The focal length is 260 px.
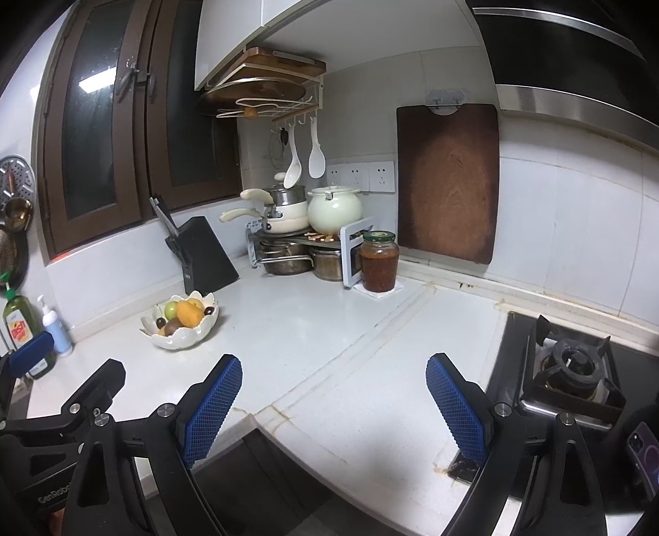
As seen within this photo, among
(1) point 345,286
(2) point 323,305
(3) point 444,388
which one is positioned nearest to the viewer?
(3) point 444,388

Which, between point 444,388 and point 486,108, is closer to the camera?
point 444,388

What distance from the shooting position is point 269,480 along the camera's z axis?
336 mm

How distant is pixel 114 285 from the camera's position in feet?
1.854

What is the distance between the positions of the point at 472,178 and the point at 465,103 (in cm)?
19.0

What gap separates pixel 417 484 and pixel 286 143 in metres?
0.901

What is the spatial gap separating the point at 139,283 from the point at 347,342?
649 mm

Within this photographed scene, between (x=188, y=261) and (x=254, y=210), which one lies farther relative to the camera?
(x=254, y=210)

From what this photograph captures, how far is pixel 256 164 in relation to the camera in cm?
86.4

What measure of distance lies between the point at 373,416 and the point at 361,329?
0.723 feet

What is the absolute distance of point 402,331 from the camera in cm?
49.1

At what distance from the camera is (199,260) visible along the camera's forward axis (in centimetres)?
67.5

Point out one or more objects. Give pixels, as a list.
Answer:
- gas stove (575, 368)

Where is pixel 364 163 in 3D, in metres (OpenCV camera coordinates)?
(0.104, -0.316, 0.720)

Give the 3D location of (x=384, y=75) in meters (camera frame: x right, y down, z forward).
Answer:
(0.152, -0.557, 0.571)

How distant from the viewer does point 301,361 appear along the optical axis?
428 millimetres

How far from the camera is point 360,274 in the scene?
70.7 centimetres

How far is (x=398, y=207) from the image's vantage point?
26.40 inches
